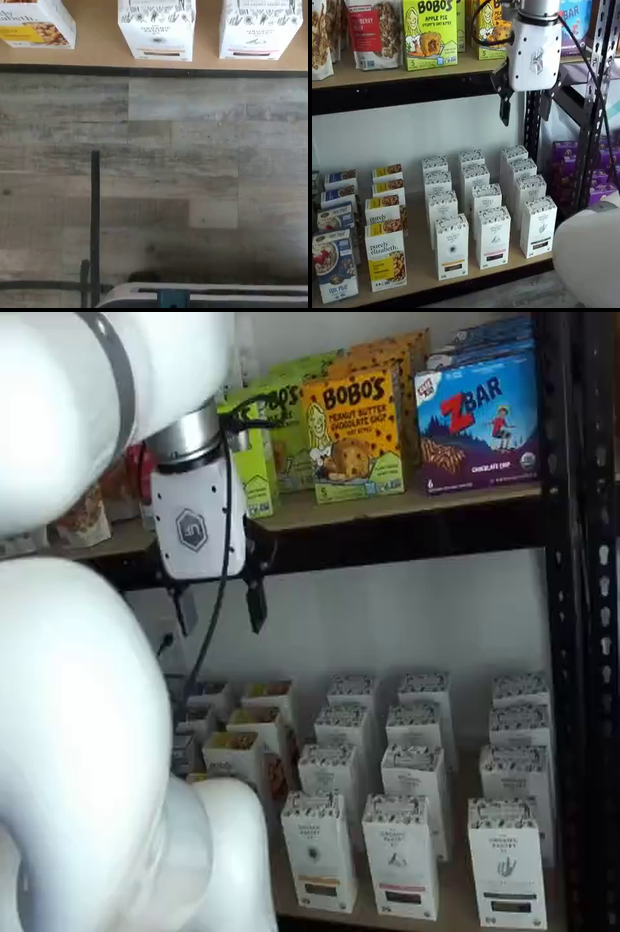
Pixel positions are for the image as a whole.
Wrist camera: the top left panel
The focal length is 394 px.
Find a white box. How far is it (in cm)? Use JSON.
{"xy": [155, 30], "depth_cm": 66.2}
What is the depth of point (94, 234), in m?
0.87
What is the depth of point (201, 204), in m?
0.86
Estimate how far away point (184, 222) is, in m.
0.86
